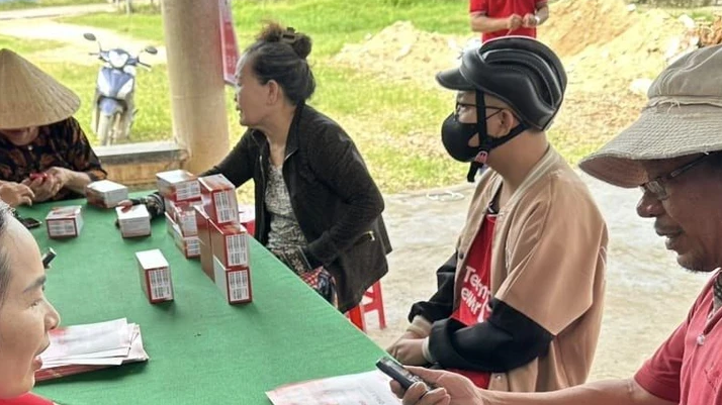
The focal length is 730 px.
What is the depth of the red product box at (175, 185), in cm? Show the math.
Edge pixels: (156, 184), (200, 184)
Actual size: about 15.7 cm
Size in the image = 200 - 156 = 44 px
Distance from the camera = focal length * actual size / size in the image = 730 * 15.7 / 44 = 260.5 cm
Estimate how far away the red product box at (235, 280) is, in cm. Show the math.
Edge pixels: (214, 257), (250, 302)
Actual size: about 16.5 cm
Size in the image = sqrt((250 - 214)^2 + (302 - 257)^2) = 58 px
Distance from the camera = focal length * actual size / size in the image = 730 * 16.5 / 58 = 207.7 cm
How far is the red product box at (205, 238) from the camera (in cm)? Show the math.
Edge pixels: (202, 207), (209, 276)
Actual size: about 22.2 cm
Size in the image = sqrt((209 - 202)^2 + (276 - 207)^2) = 69 px
Distance from the camera = focal length * actual size / size in the image = 730 * 22.2 / 69 = 234.9 cm
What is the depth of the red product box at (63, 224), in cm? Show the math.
Edge pixels: (44, 222), (82, 222)
Actual size: about 14.2 cm
Size in the image = 82 - 44 = 38 px
Distance from the camera = focal length * actual size / size in the image = 730 * 14.2 / 38 = 272.8 cm
